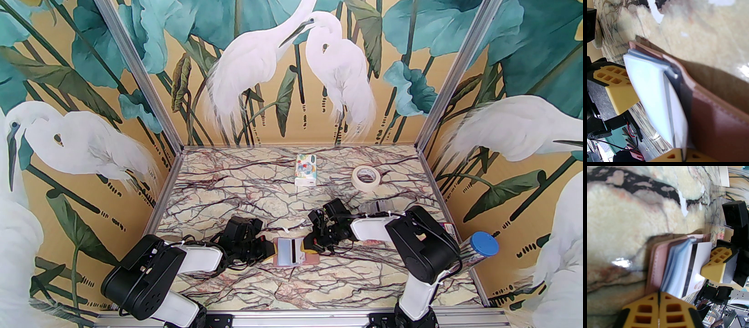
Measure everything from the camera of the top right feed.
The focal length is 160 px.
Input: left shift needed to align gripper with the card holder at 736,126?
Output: nope
